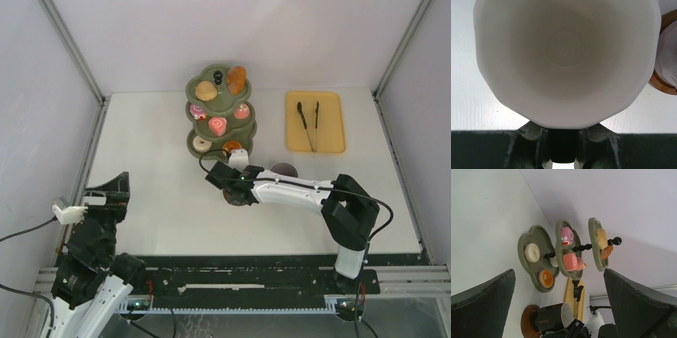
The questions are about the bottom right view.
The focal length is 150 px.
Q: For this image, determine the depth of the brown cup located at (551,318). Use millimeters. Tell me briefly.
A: Measured from the camera, the brown cup located at (551,318) is 416 mm away.
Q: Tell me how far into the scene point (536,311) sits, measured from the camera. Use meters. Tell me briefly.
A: The distance between the lens and point (536,311) is 0.466 m.
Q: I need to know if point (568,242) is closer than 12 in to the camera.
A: No
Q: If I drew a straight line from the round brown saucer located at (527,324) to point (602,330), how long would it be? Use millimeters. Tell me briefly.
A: Straight-line distance, the round brown saucer located at (527,324) to point (602,330): 242 mm.
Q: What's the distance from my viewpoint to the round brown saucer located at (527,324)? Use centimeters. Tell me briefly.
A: The round brown saucer located at (527,324) sits 45.0 cm from the camera.
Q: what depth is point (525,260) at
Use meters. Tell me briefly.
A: Point (525,260) has a depth from the camera of 0.514 m.
